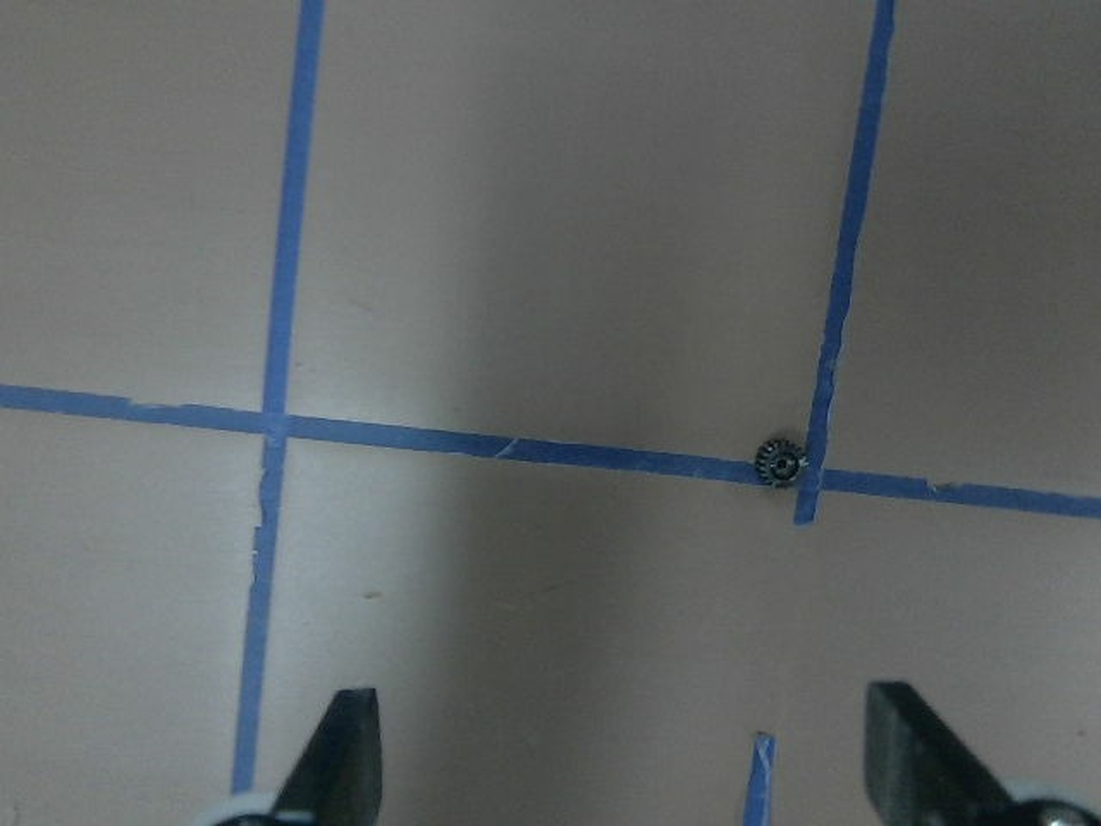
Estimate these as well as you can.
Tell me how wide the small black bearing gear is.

0.022 m

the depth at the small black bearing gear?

0.359 m

